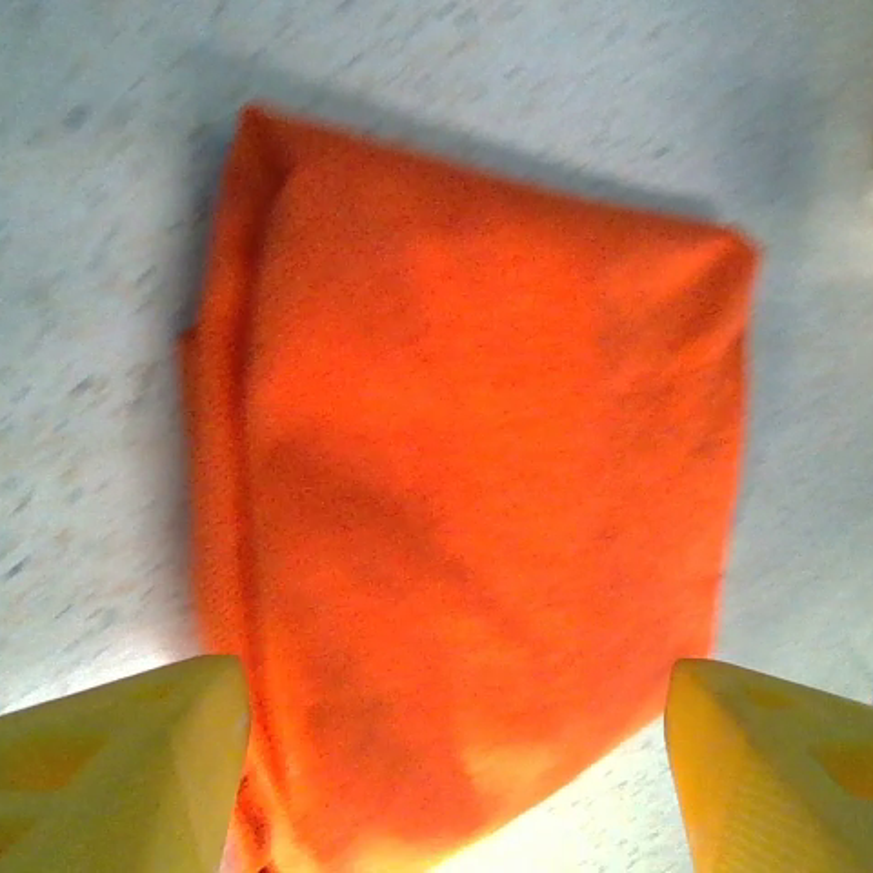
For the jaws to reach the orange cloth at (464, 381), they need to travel 0.00 meters right, 0.00 meters up and 0.10 meters forward.
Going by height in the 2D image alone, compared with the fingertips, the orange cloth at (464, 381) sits higher.
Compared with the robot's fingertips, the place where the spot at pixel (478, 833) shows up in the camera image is lower.
